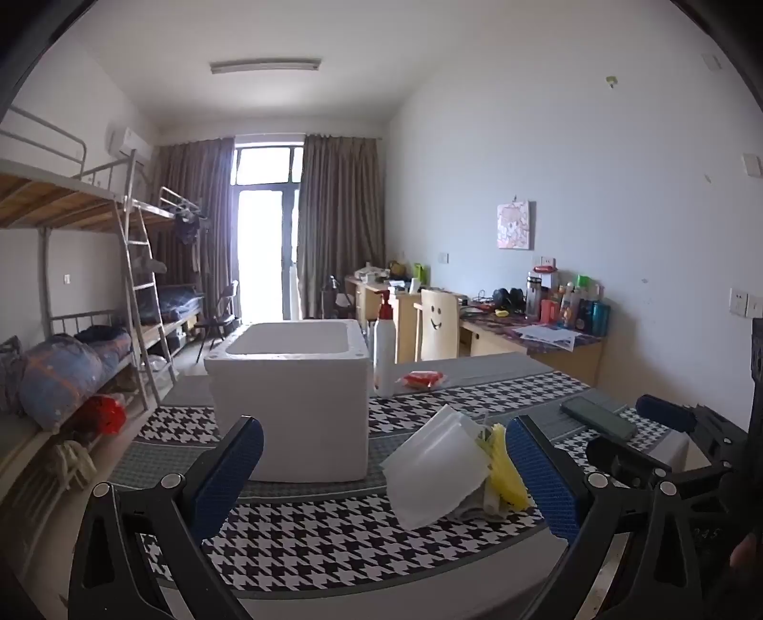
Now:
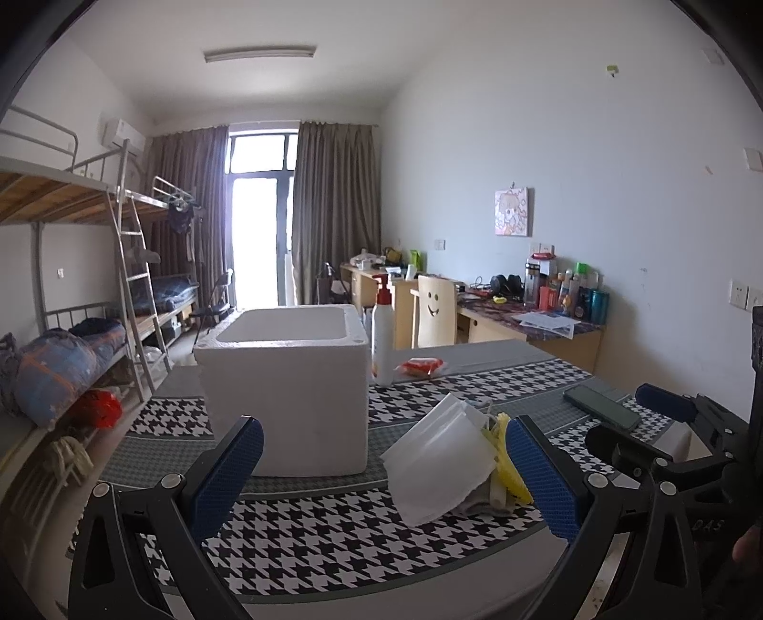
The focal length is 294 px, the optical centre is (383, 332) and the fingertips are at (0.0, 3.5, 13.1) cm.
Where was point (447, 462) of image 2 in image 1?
[442, 470]
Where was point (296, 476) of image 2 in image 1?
[300, 482]
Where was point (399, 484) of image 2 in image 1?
[397, 490]
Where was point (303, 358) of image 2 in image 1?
[306, 371]
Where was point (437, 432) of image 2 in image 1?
[433, 441]
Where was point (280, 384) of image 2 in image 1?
[286, 394]
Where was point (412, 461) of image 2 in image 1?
[410, 469]
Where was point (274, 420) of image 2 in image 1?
[278, 428]
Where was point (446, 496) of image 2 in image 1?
[441, 502]
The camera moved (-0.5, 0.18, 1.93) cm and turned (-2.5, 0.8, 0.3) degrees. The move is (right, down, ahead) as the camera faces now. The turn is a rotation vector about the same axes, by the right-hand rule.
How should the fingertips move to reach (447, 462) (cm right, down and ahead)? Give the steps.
In image 1: (442, 470)
Lens distortion: too large to triangulate
Estimated depth ~ 27.6 cm
Right of the camera ~ 6.6 cm
Down from the camera ~ 13.4 cm
Offset = (right, down, depth) - fingertips = (6.6, 13.4, 27.6) - (0.0, 3.5, 13.1) = (6.6, 9.9, 14.5) cm
Between the fingers? no
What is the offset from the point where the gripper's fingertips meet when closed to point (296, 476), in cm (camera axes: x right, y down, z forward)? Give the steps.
In image 1: (300, 482)
Lens distortion: too large to triangulate
Estimated depth ~ 29.7 cm
Right of the camera ~ -9.9 cm
Down from the camera ~ 16.5 cm
Offset = (right, down, depth) - fingertips = (-9.9, 16.5, 29.7) - (0.0, 3.5, 13.1) = (-9.9, 13.0, 16.6) cm
Between the fingers? no
